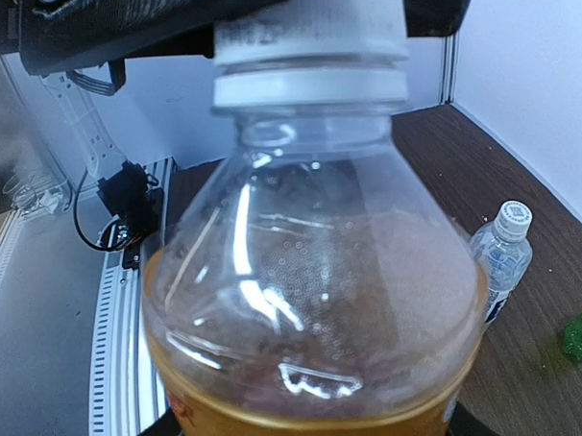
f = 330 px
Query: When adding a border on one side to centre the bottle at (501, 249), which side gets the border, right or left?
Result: right
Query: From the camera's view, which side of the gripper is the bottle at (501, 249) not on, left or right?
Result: left
